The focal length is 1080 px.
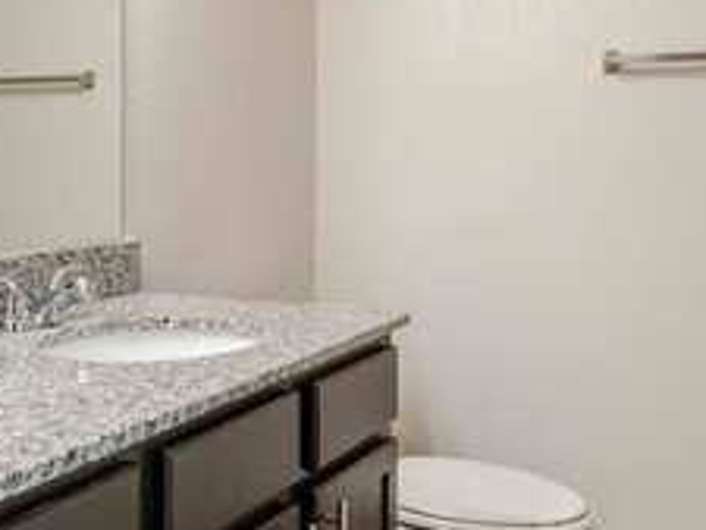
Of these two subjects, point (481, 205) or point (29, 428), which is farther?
point (481, 205)

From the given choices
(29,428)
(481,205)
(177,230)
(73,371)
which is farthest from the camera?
(481,205)

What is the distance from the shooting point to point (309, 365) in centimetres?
156

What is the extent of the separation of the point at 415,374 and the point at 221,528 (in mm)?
1449

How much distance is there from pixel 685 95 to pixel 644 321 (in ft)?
1.70

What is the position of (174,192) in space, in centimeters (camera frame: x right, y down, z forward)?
(-37, -15, 221)

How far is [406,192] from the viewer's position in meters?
2.74

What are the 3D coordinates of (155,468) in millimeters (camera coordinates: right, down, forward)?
(-222, 224, 1210)

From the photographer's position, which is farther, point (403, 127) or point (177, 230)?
point (403, 127)

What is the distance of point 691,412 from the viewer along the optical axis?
2535 mm

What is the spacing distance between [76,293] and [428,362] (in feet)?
3.78

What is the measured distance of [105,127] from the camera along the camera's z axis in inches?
78.7

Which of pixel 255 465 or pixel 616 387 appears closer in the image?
pixel 255 465

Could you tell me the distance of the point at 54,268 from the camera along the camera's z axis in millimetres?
1878

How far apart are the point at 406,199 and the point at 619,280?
0.55 meters

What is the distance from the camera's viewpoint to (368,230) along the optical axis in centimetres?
279

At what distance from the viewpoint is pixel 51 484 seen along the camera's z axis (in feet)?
3.41

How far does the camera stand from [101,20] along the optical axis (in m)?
1.99

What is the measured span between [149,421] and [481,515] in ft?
3.44

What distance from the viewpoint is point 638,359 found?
8.42 ft

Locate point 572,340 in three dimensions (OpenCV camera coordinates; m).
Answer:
(0.50, 0.17, 2.62)

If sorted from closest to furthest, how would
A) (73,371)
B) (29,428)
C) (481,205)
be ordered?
1. (29,428)
2. (73,371)
3. (481,205)

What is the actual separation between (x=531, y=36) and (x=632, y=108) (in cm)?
29
